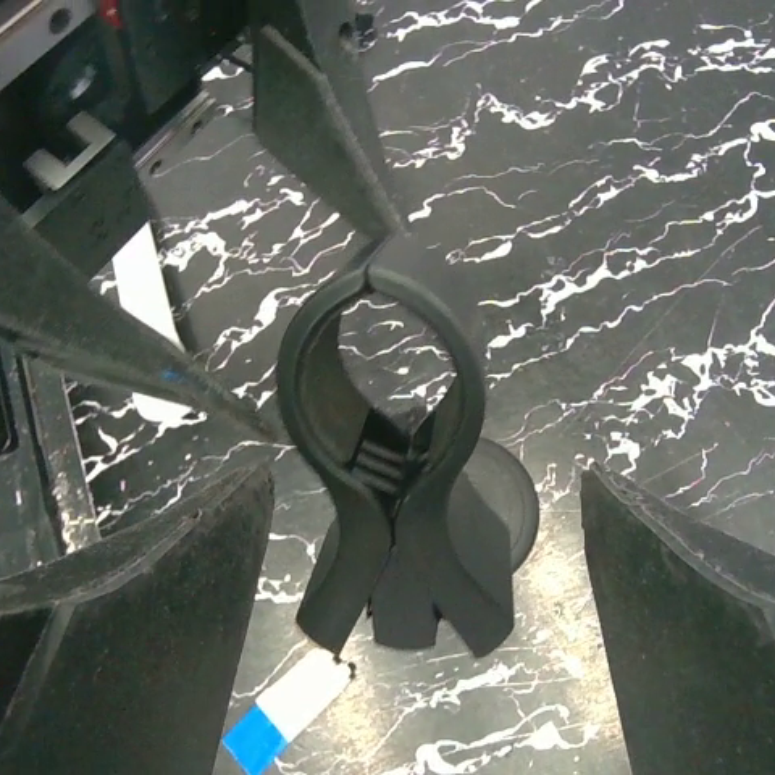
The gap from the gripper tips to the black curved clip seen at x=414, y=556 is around 1.8 cm.
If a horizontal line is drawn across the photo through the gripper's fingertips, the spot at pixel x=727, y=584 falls below it.
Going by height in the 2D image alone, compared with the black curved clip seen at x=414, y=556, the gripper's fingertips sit higher.
